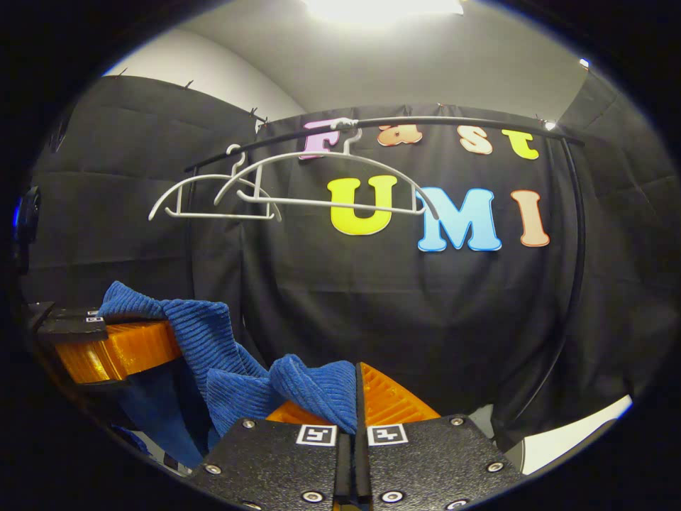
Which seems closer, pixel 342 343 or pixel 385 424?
pixel 385 424

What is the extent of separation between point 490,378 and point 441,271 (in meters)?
0.626

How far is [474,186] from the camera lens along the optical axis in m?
0.836

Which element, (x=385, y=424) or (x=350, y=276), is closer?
(x=385, y=424)

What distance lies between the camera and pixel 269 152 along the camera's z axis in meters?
1.130

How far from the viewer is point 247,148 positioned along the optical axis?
1.385ft

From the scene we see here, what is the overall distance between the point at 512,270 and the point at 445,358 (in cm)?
49.7

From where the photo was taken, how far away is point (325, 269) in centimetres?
94.1

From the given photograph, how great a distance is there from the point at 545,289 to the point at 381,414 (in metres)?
1.072

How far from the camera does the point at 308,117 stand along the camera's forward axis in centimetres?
111.4

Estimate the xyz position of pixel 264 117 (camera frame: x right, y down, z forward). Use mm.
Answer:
(-542, -1084, 1249)

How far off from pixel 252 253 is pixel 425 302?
0.817 meters

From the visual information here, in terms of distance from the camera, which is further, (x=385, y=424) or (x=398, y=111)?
(x=398, y=111)

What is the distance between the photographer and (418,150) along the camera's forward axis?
3.068 ft

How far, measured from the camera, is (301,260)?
97.9 centimetres

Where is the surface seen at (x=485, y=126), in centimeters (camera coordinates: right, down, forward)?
(23.4, -24.5, 26.2)

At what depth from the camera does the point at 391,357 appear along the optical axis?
0.811 metres

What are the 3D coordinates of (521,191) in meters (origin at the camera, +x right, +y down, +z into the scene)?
(0.818, -0.339, 0.765)

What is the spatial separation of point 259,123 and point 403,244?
1318 millimetres

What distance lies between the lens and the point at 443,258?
0.825 meters

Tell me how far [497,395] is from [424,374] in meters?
0.468
